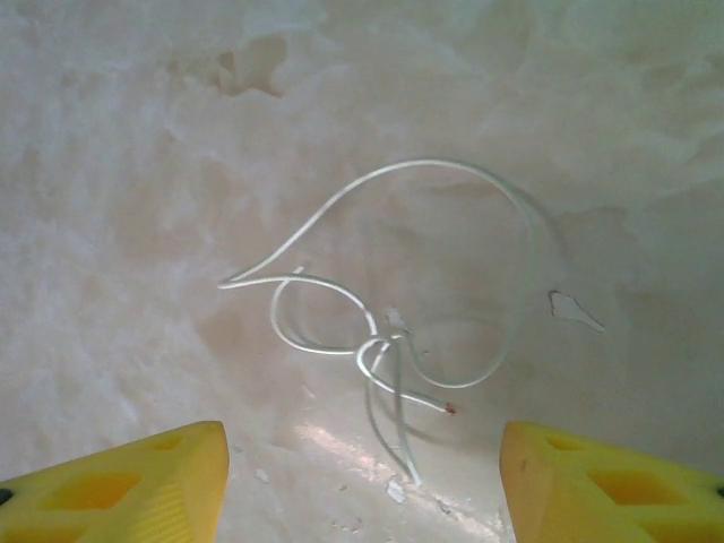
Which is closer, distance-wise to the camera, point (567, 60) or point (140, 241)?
point (567, 60)

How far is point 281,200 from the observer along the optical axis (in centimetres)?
17.6

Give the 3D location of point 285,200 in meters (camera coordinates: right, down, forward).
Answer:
(-0.030, -0.030, 0.175)

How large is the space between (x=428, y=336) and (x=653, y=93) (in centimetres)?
9.2

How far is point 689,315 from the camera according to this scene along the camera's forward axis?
0.362 feet

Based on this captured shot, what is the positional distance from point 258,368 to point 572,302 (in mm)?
114

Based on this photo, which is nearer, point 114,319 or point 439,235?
point 439,235

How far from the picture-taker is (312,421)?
0.158 m

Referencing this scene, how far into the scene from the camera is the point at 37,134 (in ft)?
0.895

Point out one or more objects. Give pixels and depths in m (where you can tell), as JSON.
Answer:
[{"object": "pale table", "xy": [136, 170], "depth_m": 0.222}, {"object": "thin white cable", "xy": [386, 329]}]

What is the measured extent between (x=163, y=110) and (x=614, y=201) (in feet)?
0.662

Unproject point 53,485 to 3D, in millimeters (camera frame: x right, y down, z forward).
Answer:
(-46, 31, 65)

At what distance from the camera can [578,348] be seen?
0.121m

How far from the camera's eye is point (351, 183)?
161mm

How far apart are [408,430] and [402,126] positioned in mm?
102

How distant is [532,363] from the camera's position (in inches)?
4.98

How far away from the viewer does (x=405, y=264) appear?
14.8 cm

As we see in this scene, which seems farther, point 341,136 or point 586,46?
point 341,136
